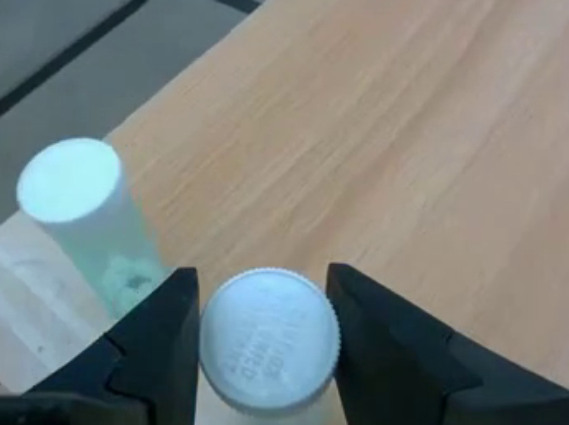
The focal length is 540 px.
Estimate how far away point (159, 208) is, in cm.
19.6
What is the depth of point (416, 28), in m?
0.226
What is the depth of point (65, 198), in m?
0.126
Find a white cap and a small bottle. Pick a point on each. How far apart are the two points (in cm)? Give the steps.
White cap: at (268, 320), depth ≈ 9.3 cm
Small bottle: at (75, 195), depth ≈ 12.6 cm
Gap across the image ≈ 4.7 cm
Depth gap = 12.6 − 9.3 = 3.3 cm
Distance = √(gap across the image² + depth gap²) = √(4.7² + 3.3²) = 5.7 cm
